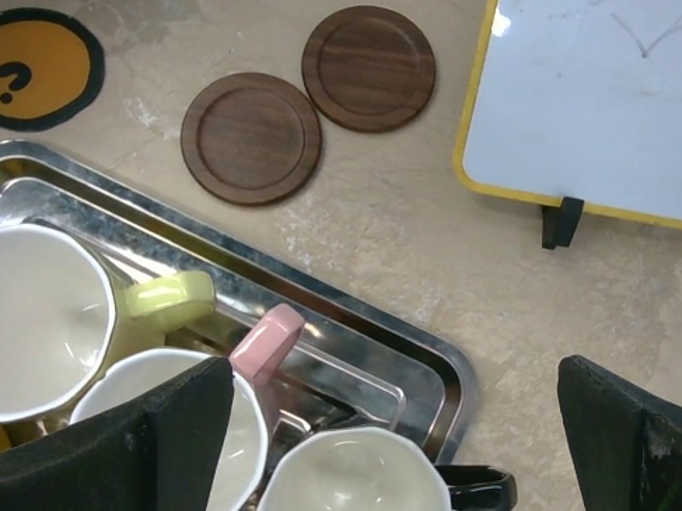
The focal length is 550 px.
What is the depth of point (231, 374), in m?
0.151
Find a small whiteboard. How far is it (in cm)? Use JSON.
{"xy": [661, 94], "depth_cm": 32.0}
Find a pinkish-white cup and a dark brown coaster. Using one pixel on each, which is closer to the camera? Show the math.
Pinkish-white cup: at (269, 342), depth: about 25.2 cm
Dark brown coaster: at (369, 62), depth: about 37.0 cm
Compare the depths: 25.2 < 37.0
Answer: pinkish-white cup
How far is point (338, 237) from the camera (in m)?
0.361
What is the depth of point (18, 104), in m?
0.348
